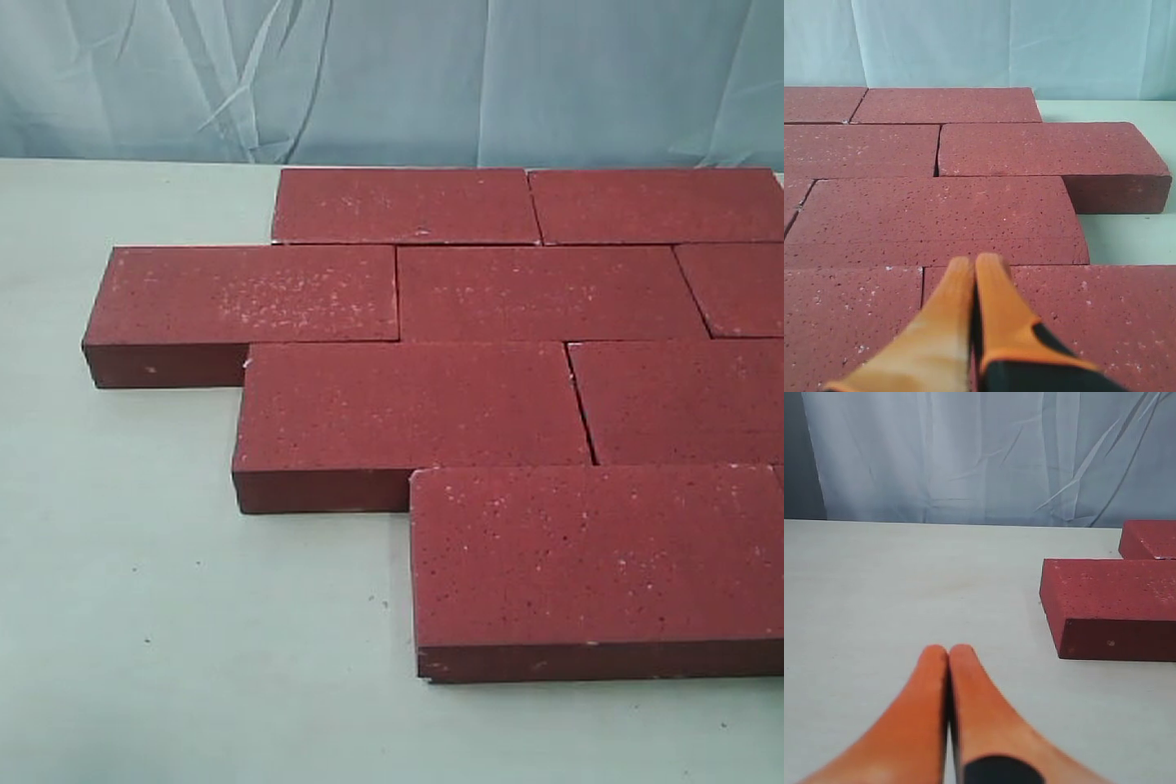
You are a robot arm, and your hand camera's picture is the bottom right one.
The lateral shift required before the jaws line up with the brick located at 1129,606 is 18 cm right.
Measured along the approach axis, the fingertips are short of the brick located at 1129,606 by 25 cm.
